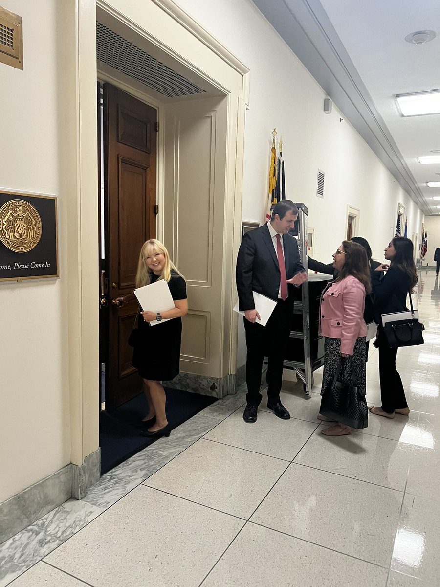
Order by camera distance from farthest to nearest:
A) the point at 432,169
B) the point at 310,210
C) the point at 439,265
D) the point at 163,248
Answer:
the point at 439,265
the point at 432,169
the point at 310,210
the point at 163,248

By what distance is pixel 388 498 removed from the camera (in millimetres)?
2514

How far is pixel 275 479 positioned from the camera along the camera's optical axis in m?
2.68

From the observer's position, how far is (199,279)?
3.97 m

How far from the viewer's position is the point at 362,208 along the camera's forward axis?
916 centimetres

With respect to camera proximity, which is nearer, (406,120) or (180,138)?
(180,138)

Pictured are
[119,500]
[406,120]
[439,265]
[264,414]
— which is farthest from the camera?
[439,265]

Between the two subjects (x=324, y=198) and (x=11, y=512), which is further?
(x=324, y=198)

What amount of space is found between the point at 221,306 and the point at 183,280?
2.81 feet

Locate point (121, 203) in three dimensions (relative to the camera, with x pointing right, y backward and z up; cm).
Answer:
(-78, -347, 72)

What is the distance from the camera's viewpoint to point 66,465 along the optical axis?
7.71 feet

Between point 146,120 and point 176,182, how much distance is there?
0.57 metres

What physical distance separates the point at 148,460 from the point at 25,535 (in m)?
0.91

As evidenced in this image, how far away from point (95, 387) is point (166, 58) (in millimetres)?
2220

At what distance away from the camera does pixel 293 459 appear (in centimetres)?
293

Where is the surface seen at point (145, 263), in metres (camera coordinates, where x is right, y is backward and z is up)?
(-0.52, -3.04, 0.21)

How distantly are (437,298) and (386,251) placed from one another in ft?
32.9

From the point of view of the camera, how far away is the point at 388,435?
3.35 m

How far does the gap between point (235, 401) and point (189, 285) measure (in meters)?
1.14

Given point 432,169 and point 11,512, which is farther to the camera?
point 432,169

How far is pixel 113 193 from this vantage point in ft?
11.1

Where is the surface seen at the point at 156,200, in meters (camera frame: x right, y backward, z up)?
(-0.58, -3.96, 0.84)

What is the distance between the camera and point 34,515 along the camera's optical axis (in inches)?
85.2
